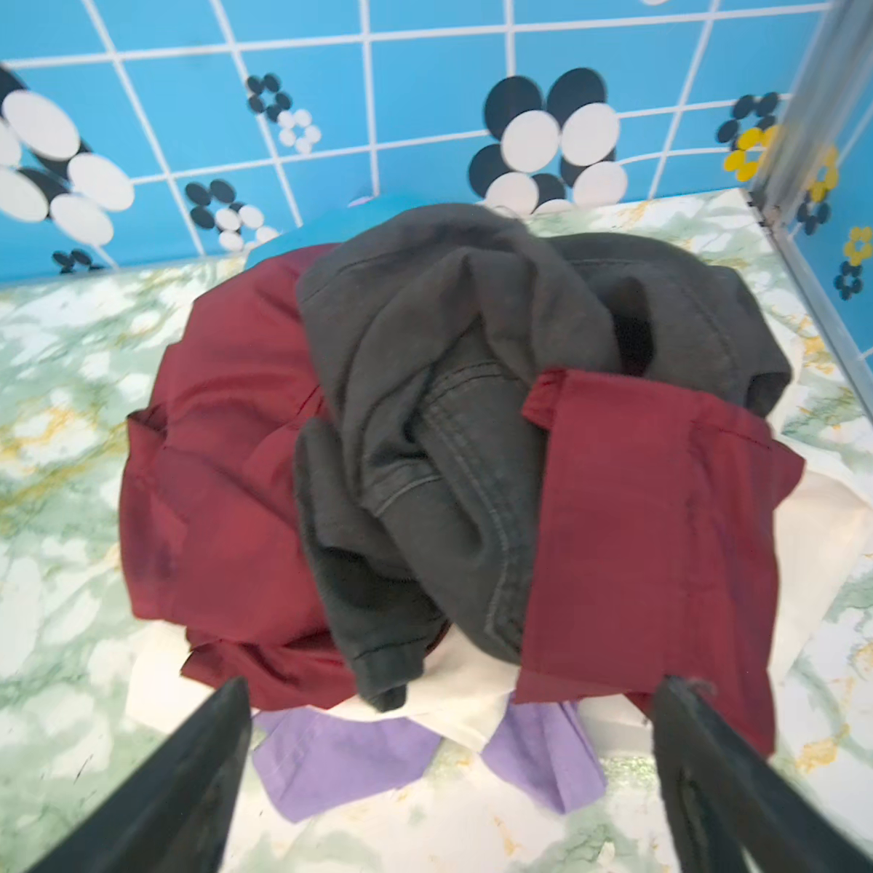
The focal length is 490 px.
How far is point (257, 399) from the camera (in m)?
0.295
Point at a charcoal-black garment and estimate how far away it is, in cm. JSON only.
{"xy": [447, 304], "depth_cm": 20.9}
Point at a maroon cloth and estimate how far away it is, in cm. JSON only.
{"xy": [670, 477], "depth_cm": 19.0}
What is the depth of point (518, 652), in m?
0.180
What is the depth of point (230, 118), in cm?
44.5
